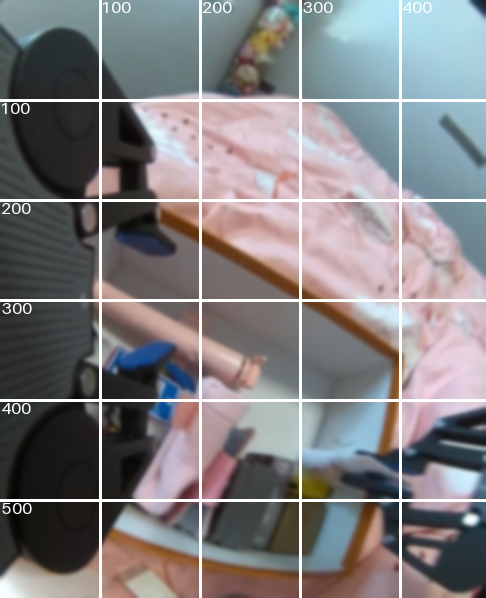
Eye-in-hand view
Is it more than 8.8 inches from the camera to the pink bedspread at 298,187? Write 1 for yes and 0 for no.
1
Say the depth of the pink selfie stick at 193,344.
9.3 inches.
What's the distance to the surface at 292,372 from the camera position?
11.7 inches.
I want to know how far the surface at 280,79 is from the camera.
63.5 inches.
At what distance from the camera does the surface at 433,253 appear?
26.3 inches.
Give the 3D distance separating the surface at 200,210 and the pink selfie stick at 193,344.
6.7 inches.
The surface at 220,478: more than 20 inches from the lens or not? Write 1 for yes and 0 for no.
0
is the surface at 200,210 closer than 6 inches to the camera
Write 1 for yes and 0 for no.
0
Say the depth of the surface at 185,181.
12.2 inches.
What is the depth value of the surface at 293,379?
11.6 inches.
